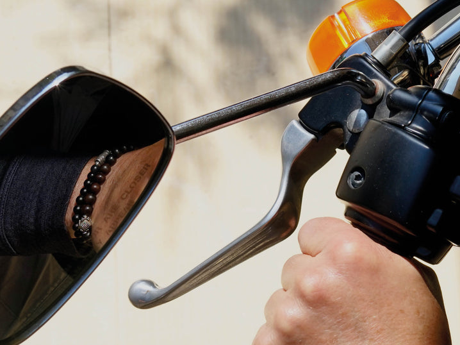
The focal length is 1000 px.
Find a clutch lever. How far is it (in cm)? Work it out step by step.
Pixel: (291, 179)
Edges: (151, 306), (343, 68)
Apparent size = √((343 - 151)² + (306 - 68)²) = 306 px
True size ≈ 16.0 cm
Distance from the camera = focal length · true size / apparent size = 1000 · 16.0 / 306 = 52.3 cm
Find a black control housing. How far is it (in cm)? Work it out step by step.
Pixel: (419, 174)
Edges: (414, 255), (423, 86)
Apparent size = √((423 - 414)² + (255 - 86)²) = 169 px
True size ≈ 8.2 cm
Distance from the camera = focal length · true size / apparent size = 1000 · 8.2 / 169 = 48.5 cm
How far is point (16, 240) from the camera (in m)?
0.517
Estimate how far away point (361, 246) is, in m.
0.510
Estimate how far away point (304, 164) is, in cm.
53.0
